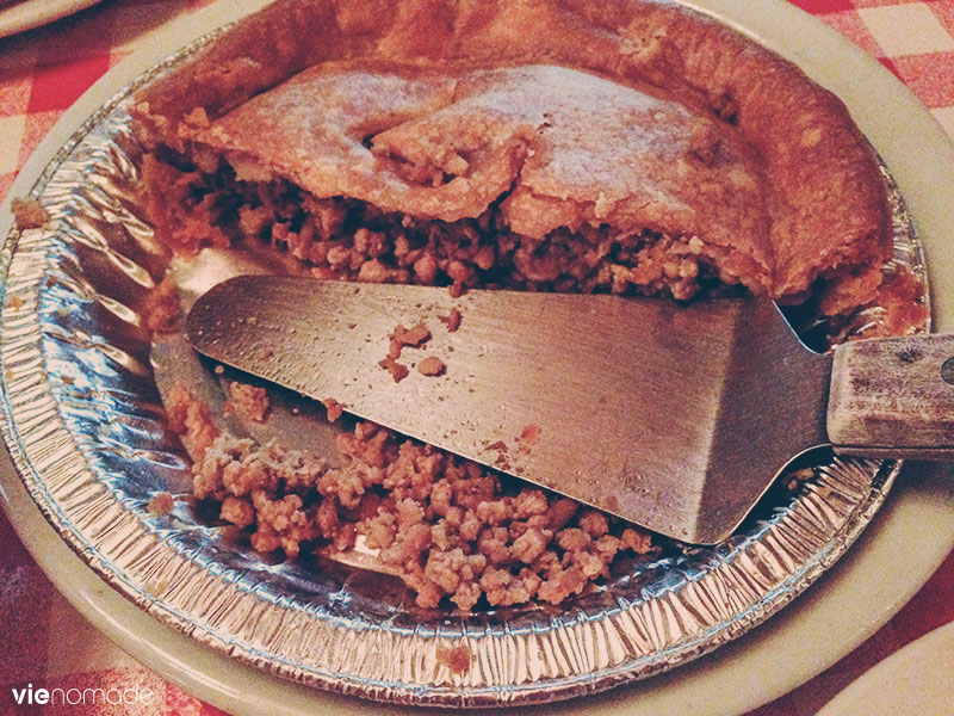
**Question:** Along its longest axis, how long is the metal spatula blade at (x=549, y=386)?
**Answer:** 15.0 centimetres

